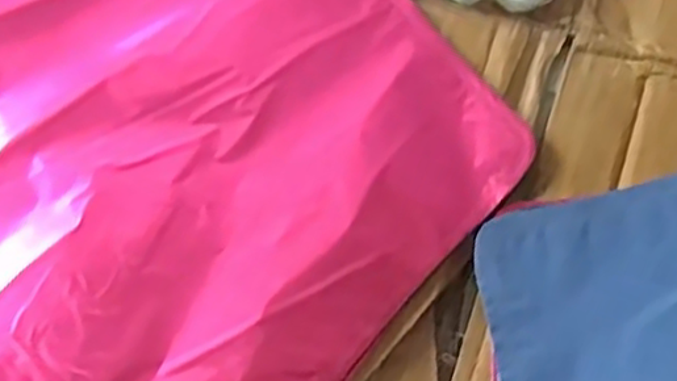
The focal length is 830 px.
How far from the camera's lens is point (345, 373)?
0.256 metres

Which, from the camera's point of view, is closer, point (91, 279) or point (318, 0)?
point (91, 279)

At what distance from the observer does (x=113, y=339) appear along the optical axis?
0.259 meters

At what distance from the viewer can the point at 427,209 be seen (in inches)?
11.05

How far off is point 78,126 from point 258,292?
0.092m

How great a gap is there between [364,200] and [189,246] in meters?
0.060

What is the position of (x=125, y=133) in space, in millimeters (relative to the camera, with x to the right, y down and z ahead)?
(-75, -20, 297)

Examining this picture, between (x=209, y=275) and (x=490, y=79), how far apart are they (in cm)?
12.7

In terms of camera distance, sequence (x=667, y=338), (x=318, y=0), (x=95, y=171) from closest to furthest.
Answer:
(x=667, y=338) < (x=95, y=171) < (x=318, y=0)

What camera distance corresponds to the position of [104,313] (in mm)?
264

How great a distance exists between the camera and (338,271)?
10.57 inches

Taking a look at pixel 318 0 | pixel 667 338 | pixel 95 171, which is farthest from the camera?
pixel 318 0

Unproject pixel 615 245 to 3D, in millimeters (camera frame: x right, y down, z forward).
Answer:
(93, 18, 273)

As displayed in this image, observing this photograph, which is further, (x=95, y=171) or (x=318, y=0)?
(x=318, y=0)

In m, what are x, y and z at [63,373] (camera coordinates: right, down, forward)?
(-0.084, 0.057, 0.254)

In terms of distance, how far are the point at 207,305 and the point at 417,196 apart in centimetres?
7.9

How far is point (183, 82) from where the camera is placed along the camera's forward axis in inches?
12.04

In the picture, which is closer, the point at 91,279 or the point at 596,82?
the point at 91,279

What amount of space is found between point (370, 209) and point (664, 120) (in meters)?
0.113

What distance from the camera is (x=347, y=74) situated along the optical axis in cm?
30.4

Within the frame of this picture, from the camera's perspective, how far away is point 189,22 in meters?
0.318

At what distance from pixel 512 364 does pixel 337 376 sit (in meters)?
0.056

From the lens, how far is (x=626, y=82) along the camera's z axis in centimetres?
30.5
